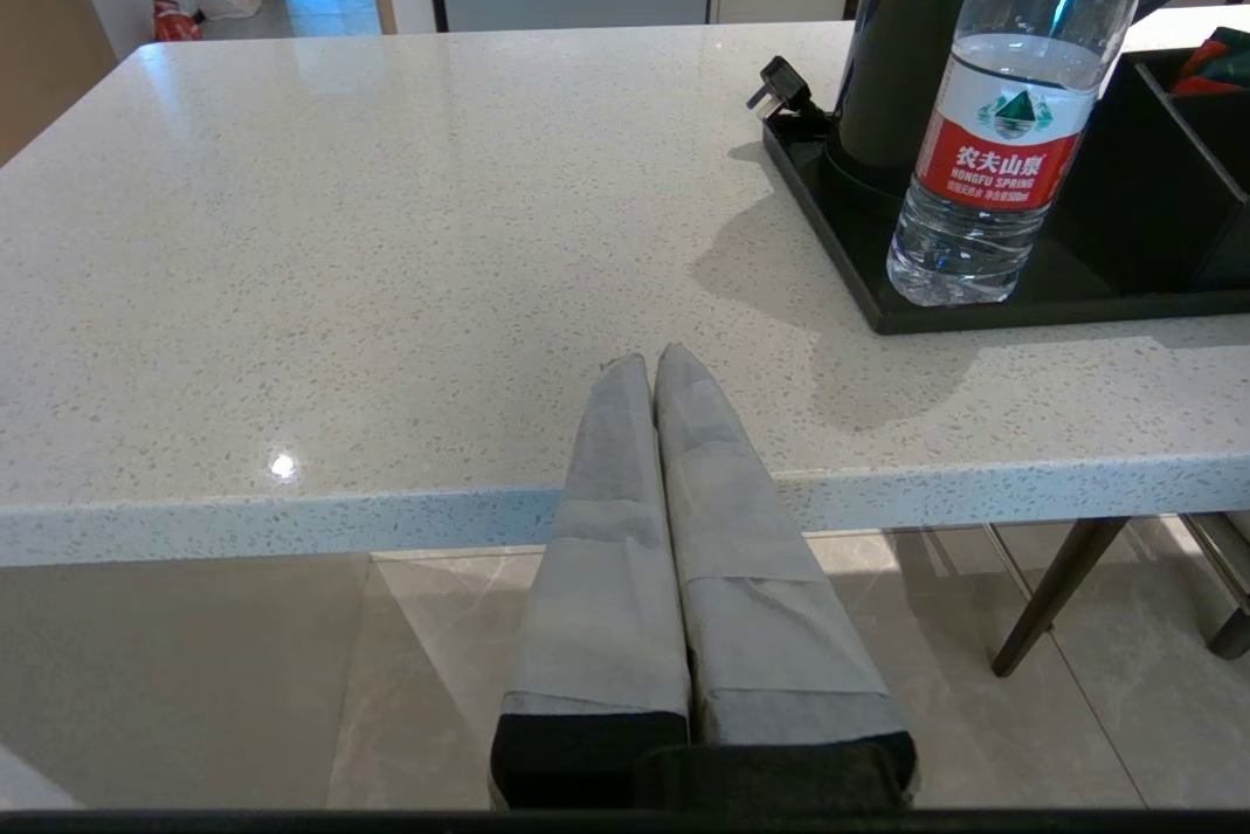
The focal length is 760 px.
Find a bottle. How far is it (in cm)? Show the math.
Location: (1034, 48)
Opposite edges: (933, 111), (1068, 163)
Size in pixels = √((1068 - 933)² + (163 - 111)²) = 145 px
True size ≈ 5.9 cm
Depth = focal length · true size / size in pixels = 760 · 5.9 / 145 = 30.9 cm
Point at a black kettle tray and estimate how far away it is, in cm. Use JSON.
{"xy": [1065, 294], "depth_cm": 37.9}
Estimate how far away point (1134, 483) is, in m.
0.306
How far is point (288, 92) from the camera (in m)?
0.568
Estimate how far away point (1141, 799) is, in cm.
101.4
